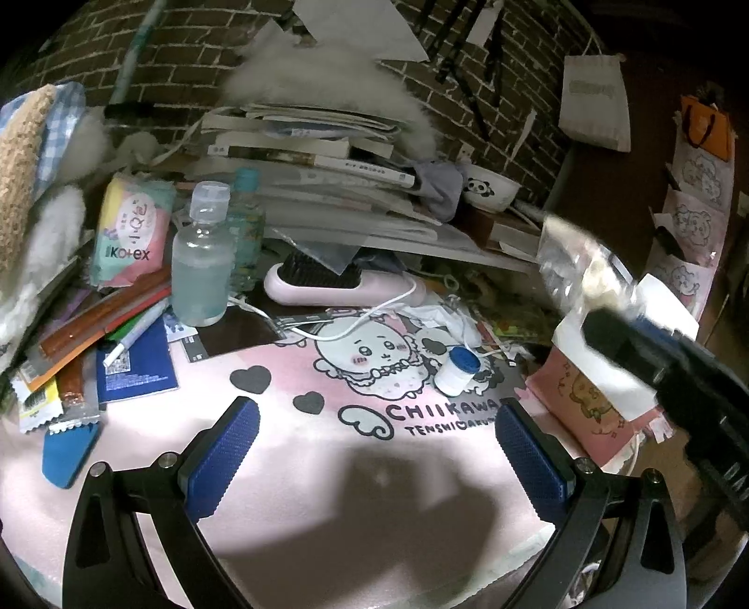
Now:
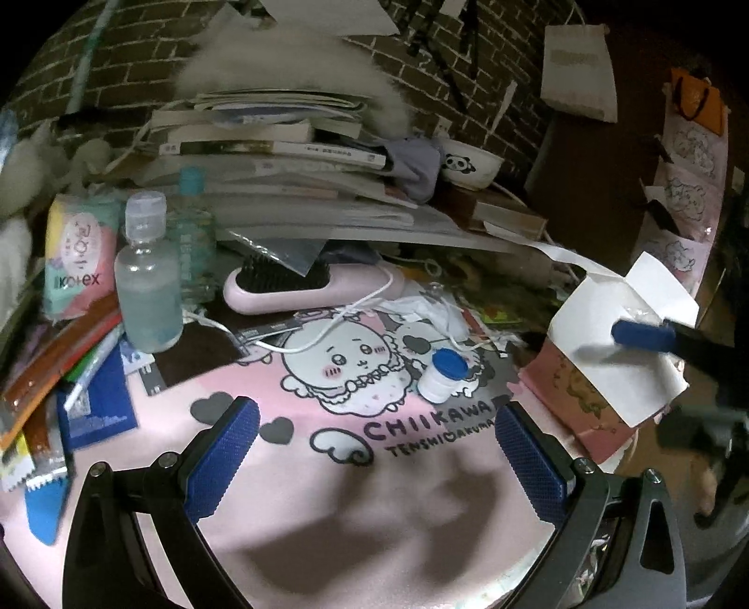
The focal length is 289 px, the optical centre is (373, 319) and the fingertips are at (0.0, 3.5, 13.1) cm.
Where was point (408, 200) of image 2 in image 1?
[433, 218]
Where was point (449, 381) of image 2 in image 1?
[464, 374]
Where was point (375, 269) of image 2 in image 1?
[400, 277]
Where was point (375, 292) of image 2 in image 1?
[399, 296]
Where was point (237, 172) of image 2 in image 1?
[283, 178]
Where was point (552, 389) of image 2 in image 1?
[557, 396]
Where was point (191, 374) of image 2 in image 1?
[232, 348]
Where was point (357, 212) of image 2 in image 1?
[388, 225]
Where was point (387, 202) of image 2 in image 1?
[414, 218]
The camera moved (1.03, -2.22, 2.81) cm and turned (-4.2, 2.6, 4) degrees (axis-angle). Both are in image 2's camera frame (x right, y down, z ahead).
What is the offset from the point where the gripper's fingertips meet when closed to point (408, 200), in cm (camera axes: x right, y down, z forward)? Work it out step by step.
Match in image 1: (433, 218)
Lens distortion: small
With the camera's turn undone = (433, 218) rotated by (4.2, -2.6, -4) degrees = (413, 191)
Shift in y = 191 - 200 = -9 px, too small to triangulate
Depth ~ 31.0 cm
Right of the camera ~ 4.0 cm
Down from the camera ~ -13.6 cm
Offset = (right, down, depth) - fingertips = (4.0, -13.6, 31.0) - (0.0, 3.5, 13.1) = (4.0, -17.1, 17.9) cm
Between the fingers? no
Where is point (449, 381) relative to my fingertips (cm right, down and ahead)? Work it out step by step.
Match in image 1: (464, 374)
Lens distortion: small
With the camera's turn undone = (464, 374) rotated by (4.2, -2.6, -4) degrees = (452, 346)
Shift in y = 346 - 381 = -35 px
Pixels from centre = 346 - 319 = 27 px
Depth = (focal length * move down - pixels from centre * move ahead) / shift = (289 * (-2.22) - 27 * 2.81) / (-35) = (-641.58 - 75.87) / (-35) = -717.45 / (-35) = 20.5 cm
Right of the camera ~ 5.6 cm
Down from the camera ~ 4.6 cm
Offset = (right, down, depth) - fingertips = (5.6, 4.6, 20.5) - (0.0, 3.5, 13.1) = (5.6, 1.1, 7.4) cm
Between the fingers? no
